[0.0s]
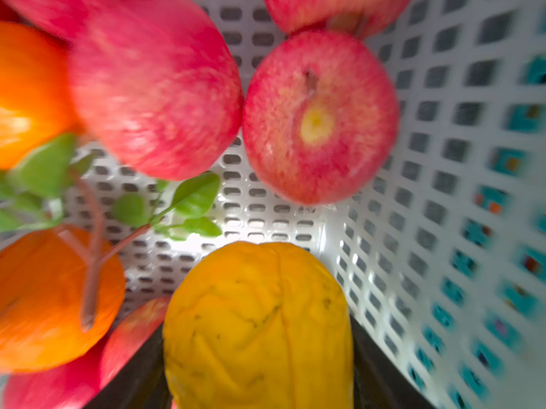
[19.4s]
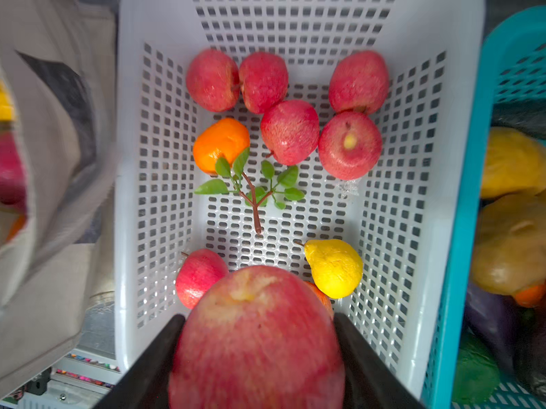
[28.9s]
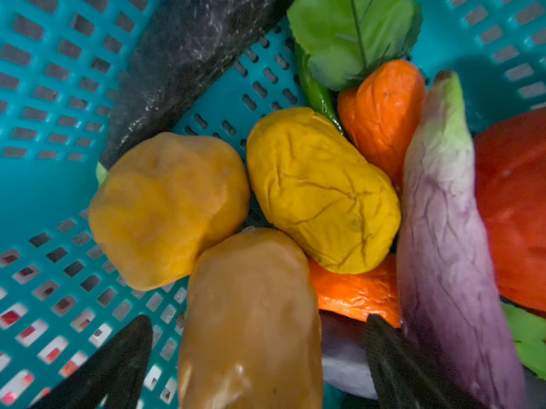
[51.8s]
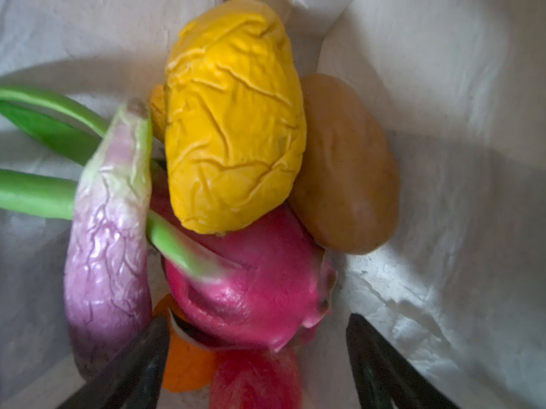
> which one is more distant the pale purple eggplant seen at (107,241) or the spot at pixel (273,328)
spot at pixel (273,328)
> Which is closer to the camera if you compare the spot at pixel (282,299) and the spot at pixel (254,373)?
spot at pixel (282,299)
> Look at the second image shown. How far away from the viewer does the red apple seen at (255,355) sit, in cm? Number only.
6.5
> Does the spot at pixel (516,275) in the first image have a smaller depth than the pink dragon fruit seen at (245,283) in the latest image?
yes
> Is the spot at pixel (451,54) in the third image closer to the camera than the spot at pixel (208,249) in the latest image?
no
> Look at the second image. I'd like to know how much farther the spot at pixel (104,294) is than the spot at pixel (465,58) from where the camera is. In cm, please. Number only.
14.3
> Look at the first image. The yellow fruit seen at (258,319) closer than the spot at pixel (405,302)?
yes
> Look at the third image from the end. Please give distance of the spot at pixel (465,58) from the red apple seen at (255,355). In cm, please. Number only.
21.5
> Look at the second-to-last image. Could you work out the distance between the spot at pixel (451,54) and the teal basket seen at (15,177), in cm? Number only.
22.2
